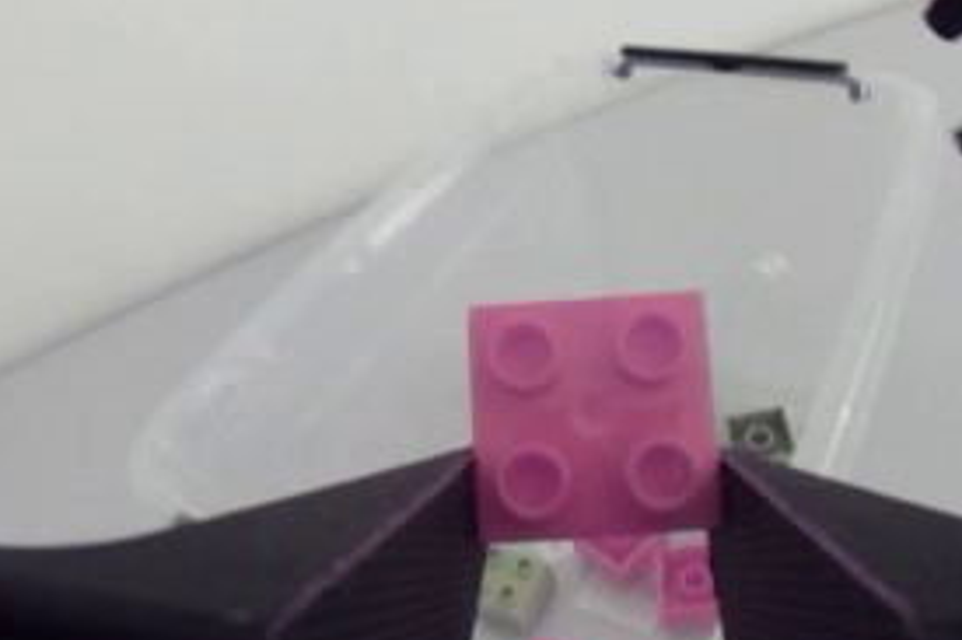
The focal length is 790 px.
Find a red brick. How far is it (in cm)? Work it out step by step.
Position in the image: (599, 414)
Opposite edges: (470, 427), (714, 411)
Size in pixels = √((714 - 470)² + (427 - 411)²) = 245 px
Physical size ≈ 3.2 cm
Depth = focal length · physical size / size in pixels = 790 · 3.2 / 245 = 10.3 cm
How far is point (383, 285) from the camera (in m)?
0.311
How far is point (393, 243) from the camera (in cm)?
31.3
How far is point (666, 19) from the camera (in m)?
0.701
